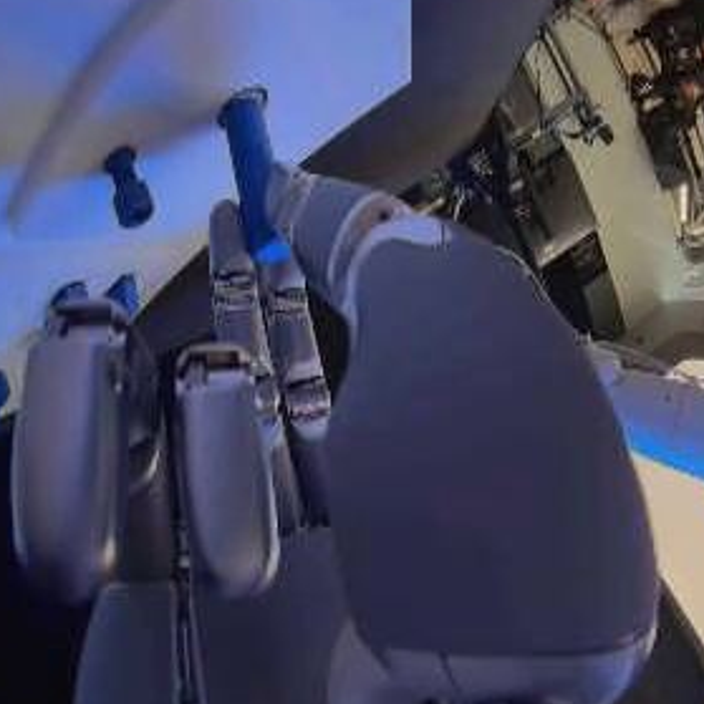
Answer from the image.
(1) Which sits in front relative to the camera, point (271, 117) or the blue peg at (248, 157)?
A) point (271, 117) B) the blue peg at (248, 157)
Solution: B) the blue peg at (248, 157)
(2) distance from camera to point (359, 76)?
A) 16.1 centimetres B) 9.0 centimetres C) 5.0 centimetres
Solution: A) 16.1 centimetres
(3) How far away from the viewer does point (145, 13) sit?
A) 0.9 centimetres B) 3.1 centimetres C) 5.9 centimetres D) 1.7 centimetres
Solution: C) 5.9 centimetres
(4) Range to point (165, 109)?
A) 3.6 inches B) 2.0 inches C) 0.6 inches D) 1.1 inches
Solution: A) 3.6 inches
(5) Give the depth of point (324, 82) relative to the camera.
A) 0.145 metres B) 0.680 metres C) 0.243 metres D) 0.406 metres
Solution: A) 0.145 metres
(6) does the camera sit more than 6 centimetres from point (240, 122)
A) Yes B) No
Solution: A) Yes
